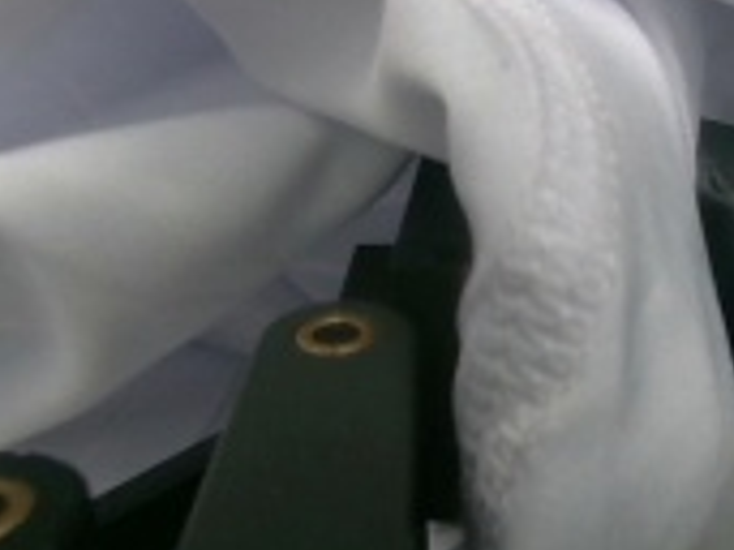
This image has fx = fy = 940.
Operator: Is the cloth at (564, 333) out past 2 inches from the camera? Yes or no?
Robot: yes
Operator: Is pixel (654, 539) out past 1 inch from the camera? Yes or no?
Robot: yes
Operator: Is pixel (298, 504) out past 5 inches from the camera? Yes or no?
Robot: no
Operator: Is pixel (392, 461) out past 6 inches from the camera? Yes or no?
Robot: no
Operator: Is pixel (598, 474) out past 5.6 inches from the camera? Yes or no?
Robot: no
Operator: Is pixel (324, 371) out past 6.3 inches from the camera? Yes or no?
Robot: no
